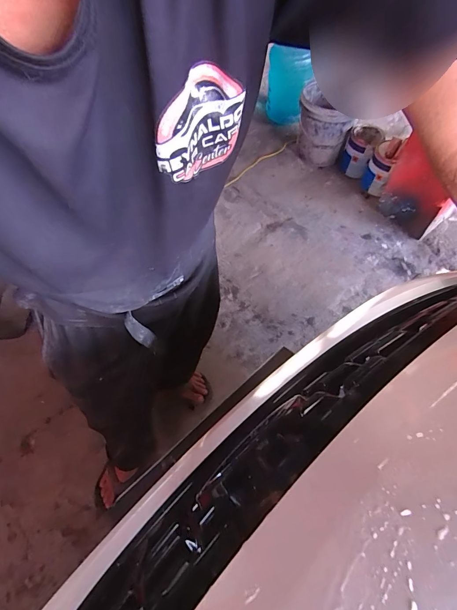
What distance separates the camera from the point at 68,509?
41.45 inches

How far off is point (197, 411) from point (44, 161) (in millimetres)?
1093

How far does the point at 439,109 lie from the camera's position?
0.641 feet

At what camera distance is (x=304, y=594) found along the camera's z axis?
9.86 inches

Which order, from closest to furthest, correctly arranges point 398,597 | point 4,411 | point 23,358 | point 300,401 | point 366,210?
point 398,597 < point 300,401 < point 4,411 < point 23,358 < point 366,210

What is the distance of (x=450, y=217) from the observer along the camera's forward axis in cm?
165.1

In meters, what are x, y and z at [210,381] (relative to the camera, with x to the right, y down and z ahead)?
(-0.065, 0.272, 1.244)

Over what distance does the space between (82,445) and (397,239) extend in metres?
1.512

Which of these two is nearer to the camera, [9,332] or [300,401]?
[300,401]

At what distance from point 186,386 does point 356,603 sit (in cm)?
96.7

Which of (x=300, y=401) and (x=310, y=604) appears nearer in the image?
(x=310, y=604)

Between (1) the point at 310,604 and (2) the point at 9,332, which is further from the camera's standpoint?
(2) the point at 9,332

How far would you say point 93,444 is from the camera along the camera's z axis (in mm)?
1168

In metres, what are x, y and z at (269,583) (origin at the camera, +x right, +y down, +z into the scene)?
(0.031, 0.210, 0.263)

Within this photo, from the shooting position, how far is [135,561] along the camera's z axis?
1.427 feet

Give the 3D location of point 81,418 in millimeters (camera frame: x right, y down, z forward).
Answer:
(-505, 389, 1201)

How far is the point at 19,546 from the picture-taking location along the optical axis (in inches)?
39.41

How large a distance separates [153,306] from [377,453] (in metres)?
0.383

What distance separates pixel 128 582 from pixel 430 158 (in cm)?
52.4

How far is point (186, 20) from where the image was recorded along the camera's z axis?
7.08 inches

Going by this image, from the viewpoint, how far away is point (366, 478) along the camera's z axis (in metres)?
0.293

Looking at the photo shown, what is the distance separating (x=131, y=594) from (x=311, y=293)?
1.196 m

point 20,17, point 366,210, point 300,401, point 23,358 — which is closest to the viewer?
point 20,17
